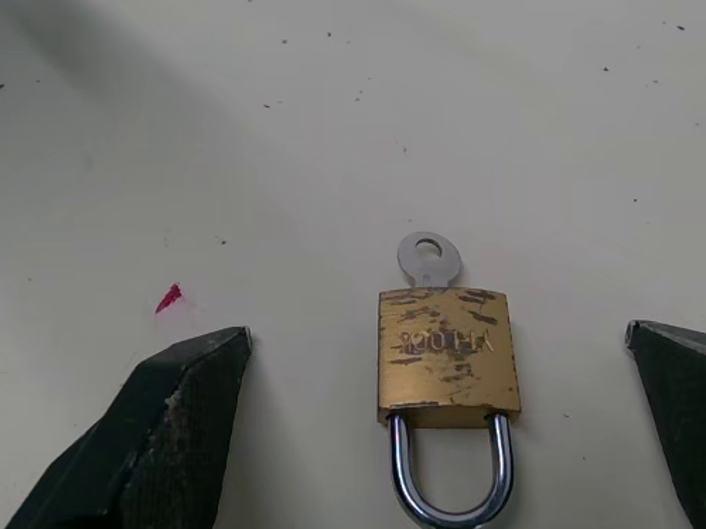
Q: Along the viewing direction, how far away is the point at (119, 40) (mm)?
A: 167 millimeters.
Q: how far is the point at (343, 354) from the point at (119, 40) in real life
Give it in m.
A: 0.122 meters.
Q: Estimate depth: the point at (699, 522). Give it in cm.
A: 7.8 centimeters.
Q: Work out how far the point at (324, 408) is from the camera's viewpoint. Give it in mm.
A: 99 millimeters.
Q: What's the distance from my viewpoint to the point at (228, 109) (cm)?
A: 14.8 centimeters.
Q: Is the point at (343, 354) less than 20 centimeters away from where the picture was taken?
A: Yes.
